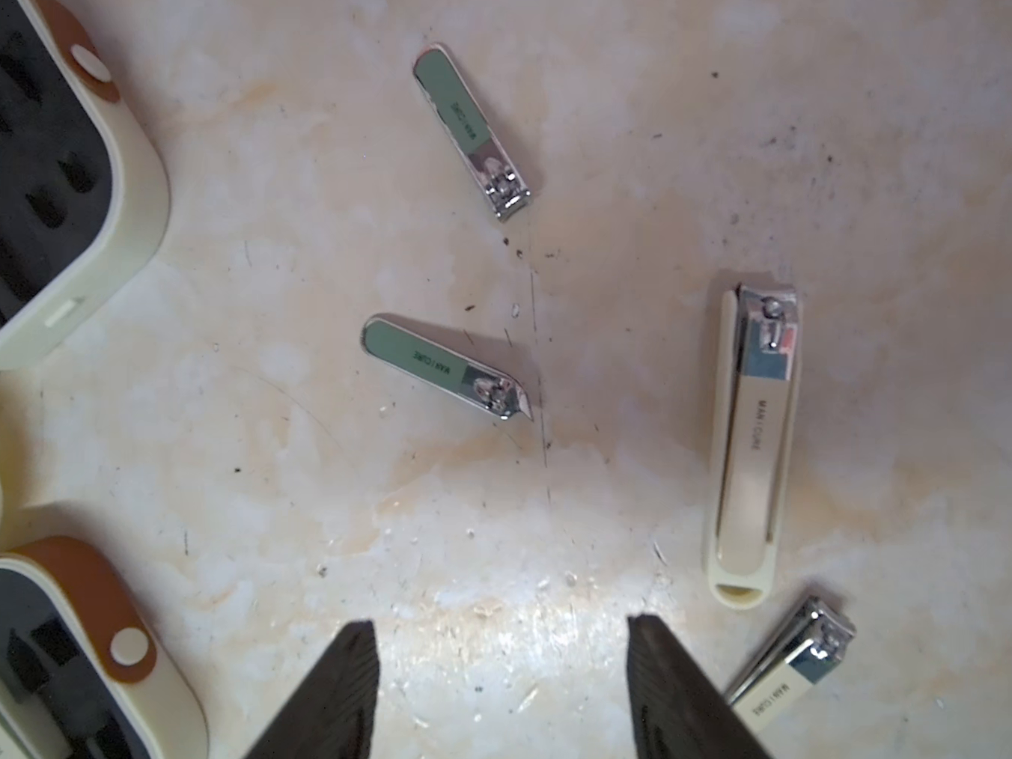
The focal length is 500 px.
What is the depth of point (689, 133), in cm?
15.7
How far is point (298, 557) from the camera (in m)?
0.178
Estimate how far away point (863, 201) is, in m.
0.150
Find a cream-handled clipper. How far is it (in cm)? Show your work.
Position in the image: (758, 354)
Edges: (738, 608), (764, 288)
Size in the image = sqrt((764 - 738)^2 + (608 - 288)^2) = 321 px
Physical size ≈ 9.0 cm
Depth = focal length * physical size / size in the image = 500 * 9.0 / 321 = 14.0 cm
